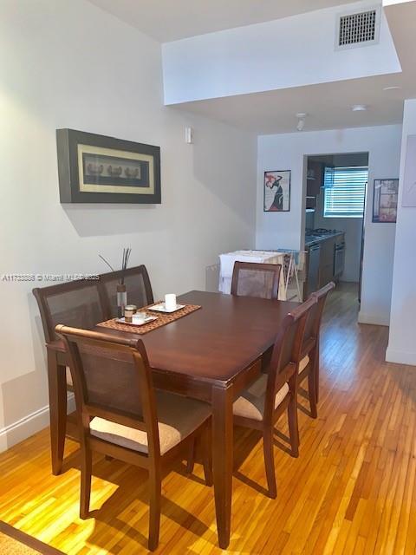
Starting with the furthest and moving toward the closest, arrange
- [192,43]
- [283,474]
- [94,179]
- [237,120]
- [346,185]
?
[346,185]
[237,120]
[192,43]
[94,179]
[283,474]

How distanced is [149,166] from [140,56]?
80 centimetres

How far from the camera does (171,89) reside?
11.3ft

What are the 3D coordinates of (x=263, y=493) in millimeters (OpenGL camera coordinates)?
(273, -1056, -2090)

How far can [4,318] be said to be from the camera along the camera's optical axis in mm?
2383

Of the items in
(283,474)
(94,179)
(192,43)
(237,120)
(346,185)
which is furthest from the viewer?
(346,185)

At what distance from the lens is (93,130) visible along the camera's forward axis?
9.27 feet

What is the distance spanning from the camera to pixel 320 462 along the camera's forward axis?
92.4 inches

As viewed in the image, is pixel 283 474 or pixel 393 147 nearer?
pixel 283 474

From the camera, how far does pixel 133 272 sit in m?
3.06

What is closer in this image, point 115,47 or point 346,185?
point 115,47

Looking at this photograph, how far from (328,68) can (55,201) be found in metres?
1.96

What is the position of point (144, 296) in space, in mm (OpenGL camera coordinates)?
(-465, -136, -3125)

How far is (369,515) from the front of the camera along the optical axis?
1.95m

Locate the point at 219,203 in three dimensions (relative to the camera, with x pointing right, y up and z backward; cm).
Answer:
(12, 78, -449)

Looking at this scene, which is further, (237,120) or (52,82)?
(237,120)

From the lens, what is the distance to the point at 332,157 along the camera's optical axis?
279 inches

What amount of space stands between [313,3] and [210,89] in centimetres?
91

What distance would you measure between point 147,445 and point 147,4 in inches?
103

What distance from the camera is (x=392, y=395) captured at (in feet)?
10.3

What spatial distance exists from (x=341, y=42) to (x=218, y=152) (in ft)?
5.93

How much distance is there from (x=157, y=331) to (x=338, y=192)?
19.2 feet

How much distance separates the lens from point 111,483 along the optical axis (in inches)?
85.4
